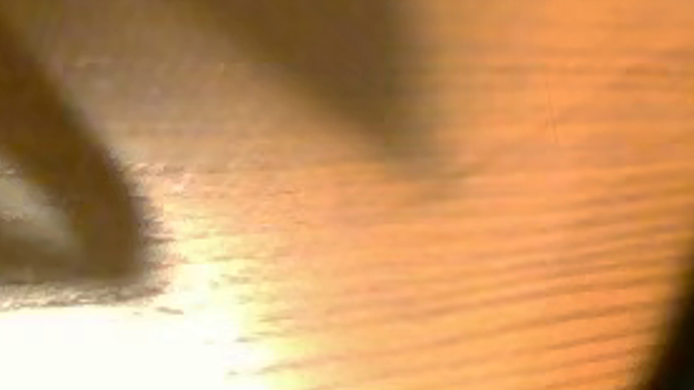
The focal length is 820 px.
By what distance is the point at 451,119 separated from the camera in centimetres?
12.6

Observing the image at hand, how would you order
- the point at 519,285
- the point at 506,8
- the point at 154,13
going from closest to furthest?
the point at 154,13, the point at 506,8, the point at 519,285

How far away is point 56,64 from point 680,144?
11.0 cm

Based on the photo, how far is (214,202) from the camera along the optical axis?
114 millimetres

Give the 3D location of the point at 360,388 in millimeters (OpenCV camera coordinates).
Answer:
(3, 33, 138)

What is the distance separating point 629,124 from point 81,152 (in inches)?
3.63

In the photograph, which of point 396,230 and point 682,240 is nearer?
point 396,230

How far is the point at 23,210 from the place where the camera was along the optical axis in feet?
0.34

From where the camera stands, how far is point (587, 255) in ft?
0.49

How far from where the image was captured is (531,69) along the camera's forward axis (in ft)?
0.42

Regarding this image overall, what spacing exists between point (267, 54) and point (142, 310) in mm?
40

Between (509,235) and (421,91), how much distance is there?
3.3cm

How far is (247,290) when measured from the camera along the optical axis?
0.12 meters

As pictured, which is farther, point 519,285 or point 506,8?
point 519,285

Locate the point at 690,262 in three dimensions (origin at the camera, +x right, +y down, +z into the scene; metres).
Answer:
(0.071, 0.014, 0.164)

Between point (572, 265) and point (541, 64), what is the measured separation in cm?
4.1

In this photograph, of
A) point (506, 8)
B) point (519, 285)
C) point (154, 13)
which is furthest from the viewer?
point (519, 285)

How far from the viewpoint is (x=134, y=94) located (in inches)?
4.08

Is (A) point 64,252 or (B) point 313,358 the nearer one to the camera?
(A) point 64,252

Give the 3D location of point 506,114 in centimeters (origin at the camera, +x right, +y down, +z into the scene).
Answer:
(2.6, -1.3, 13.0)

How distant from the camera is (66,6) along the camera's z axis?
96 millimetres

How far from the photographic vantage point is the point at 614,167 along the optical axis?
14.5 centimetres
